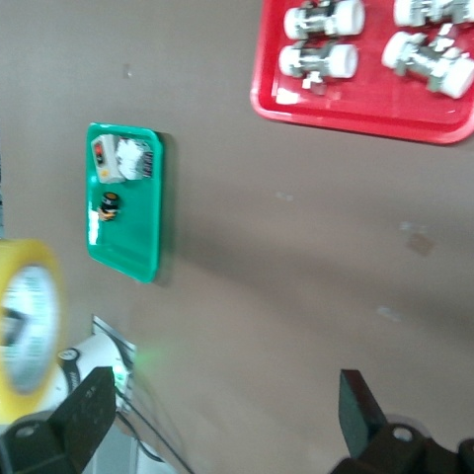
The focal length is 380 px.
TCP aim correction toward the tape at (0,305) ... 122 millimeters left, 21 millimeters up
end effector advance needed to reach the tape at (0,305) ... 37 millimeters
